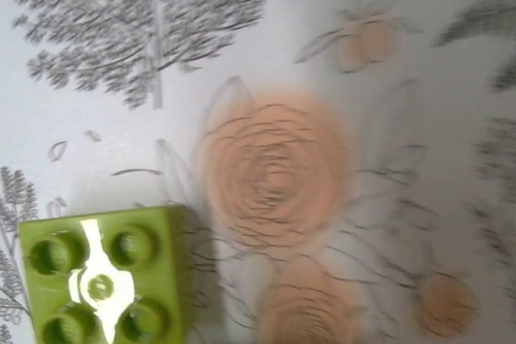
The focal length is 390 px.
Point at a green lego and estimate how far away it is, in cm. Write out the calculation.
Position in the image: (109, 273)
Edge pixels: (29, 293), (188, 275)
Size in the image = sqrt((188 - 29)^2 + (293 - 275)^2) = 160 px
Actual size ≈ 3.5 cm
Distance = focal length * actual size / size in the image = 390 * 3.5 / 160 = 8.5 cm
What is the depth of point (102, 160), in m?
0.099
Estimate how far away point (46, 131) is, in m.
0.098
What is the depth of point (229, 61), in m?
0.099
